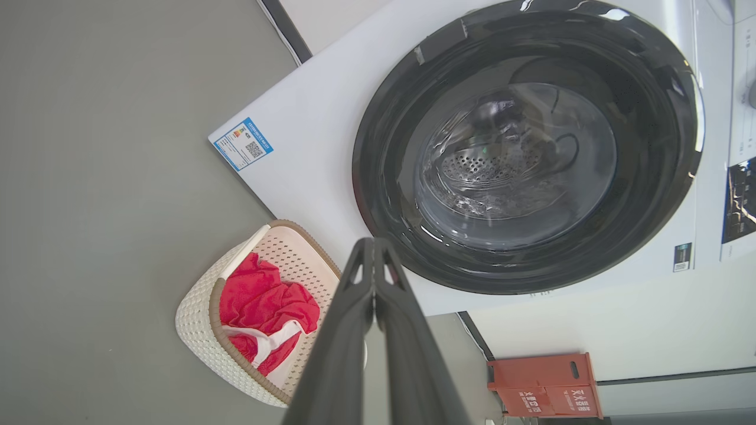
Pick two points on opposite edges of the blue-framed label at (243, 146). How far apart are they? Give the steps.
Physical span ≈ 7.3 cm
Edge pixels: (231, 130), (254, 161)
Apparent span = √((254 - 231)² + (161 - 130)²) = 39 px
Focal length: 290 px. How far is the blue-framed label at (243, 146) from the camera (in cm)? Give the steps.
Distance from the camera = focal length · physical span / apparent span = 290 · 7.3 / 39 = 54.3 cm
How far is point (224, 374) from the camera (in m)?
0.463
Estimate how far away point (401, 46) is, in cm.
40.5
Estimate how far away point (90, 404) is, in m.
0.354
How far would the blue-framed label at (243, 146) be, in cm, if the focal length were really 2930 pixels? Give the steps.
Distance from the camera = focal length · physical span / apparent span = 2930 · 7.3 / 39 = 548.4 cm
